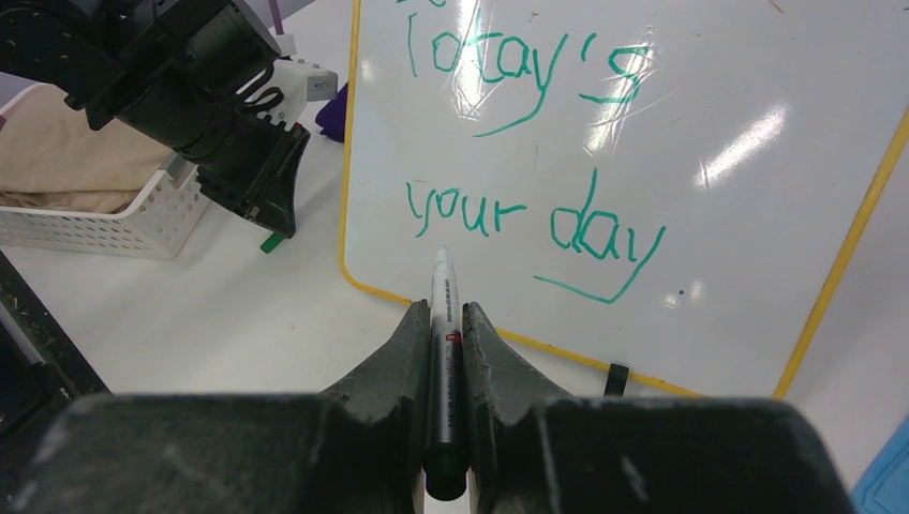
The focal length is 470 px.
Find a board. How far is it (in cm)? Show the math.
Location: (639, 150)
Opposite edges: (343, 198), (877, 198)
Apparent size = 877 − 343 = 534 px
Physical size ≈ 35.1 cm
Distance from the camera = focal length × physical size ÷ apparent size = 470 × 35.1 ÷ 534 = 30.9 cm
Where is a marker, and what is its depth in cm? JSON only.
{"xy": [446, 431], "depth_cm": 9.7}
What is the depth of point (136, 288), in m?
0.480
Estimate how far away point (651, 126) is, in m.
0.285
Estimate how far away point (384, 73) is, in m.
0.343
